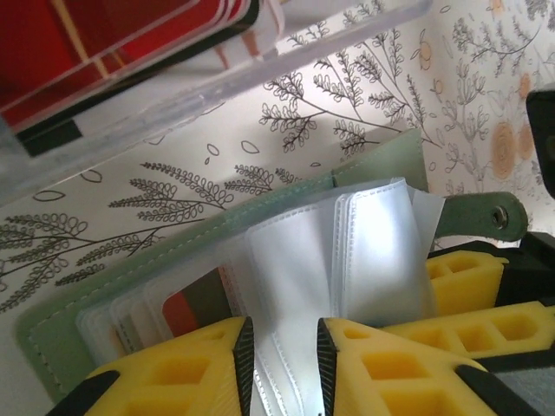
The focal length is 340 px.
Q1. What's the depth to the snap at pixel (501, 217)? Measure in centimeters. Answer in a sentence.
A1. Measured from the camera, the snap at pixel (501, 217) is 14.0 centimeters away.

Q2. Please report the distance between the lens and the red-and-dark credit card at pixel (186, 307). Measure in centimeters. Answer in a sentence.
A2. The camera is separated from the red-and-dark credit card at pixel (186, 307) by 9.1 centimeters.

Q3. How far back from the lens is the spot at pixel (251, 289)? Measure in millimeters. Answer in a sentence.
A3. Seen from the camera, the spot at pixel (251, 289) lies at a depth of 100 millimeters.

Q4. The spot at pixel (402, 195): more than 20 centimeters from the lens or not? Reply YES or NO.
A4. NO

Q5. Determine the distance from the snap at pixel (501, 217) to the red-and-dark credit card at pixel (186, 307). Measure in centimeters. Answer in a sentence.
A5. The actual distance between the snap at pixel (501, 217) and the red-and-dark credit card at pixel (186, 307) is close to 13.0 centimeters.

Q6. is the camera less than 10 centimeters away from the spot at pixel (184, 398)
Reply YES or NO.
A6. YES

